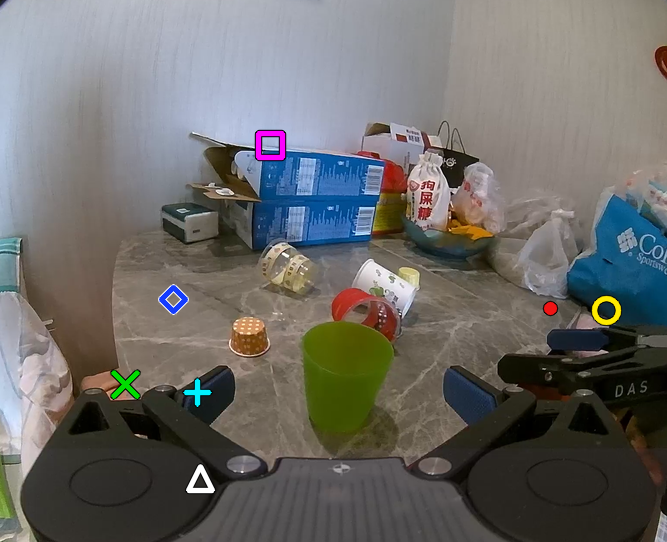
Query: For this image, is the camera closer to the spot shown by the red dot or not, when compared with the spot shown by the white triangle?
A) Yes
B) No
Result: B) No
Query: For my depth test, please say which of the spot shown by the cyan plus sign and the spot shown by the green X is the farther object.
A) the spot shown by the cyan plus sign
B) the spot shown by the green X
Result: B) the spot shown by the green X
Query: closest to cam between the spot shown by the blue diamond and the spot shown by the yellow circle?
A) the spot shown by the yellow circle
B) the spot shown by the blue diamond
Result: B) the spot shown by the blue diamond
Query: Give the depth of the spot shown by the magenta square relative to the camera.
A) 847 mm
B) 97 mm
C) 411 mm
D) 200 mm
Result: A) 847 mm
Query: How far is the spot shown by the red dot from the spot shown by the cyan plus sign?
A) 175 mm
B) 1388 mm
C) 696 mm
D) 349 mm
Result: C) 696 mm
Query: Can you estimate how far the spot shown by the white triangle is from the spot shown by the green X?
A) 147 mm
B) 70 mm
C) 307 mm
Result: C) 307 mm
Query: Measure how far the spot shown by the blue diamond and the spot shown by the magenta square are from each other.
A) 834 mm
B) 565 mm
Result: B) 565 mm
